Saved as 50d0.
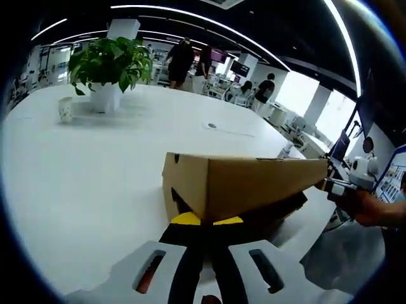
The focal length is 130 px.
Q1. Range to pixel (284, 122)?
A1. about 444.2 cm

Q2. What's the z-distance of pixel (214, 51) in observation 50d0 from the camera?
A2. about 264.8 cm

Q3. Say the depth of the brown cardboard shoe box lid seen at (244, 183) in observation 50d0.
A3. about 8.6 cm

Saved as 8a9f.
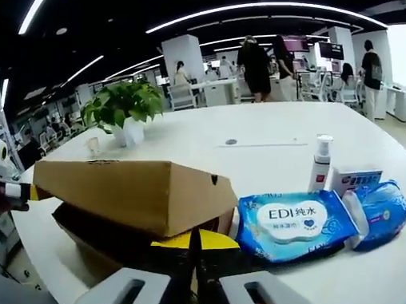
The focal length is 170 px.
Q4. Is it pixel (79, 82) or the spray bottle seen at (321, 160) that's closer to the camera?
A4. the spray bottle seen at (321, 160)

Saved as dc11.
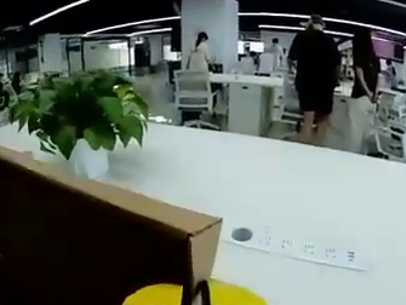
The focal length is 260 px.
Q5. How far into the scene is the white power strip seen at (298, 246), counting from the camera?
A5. about 42.2 cm

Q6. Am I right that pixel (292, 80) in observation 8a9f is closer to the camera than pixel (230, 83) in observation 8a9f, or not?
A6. yes

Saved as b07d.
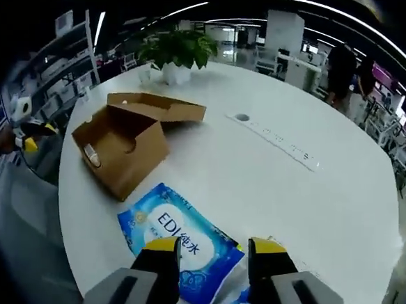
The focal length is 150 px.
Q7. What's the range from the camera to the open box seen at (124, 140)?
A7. about 38.6 cm

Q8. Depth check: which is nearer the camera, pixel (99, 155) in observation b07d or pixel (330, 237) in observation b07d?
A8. pixel (330, 237) in observation b07d

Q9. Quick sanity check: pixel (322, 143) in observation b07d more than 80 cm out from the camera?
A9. no

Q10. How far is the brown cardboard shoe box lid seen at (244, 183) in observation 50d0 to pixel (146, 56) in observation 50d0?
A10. about 58.3 cm

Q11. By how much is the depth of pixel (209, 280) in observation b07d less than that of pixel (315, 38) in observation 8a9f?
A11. 407.6 cm

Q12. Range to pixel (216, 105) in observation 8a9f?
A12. about 317.2 cm

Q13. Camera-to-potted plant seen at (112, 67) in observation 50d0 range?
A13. about 27.4 cm

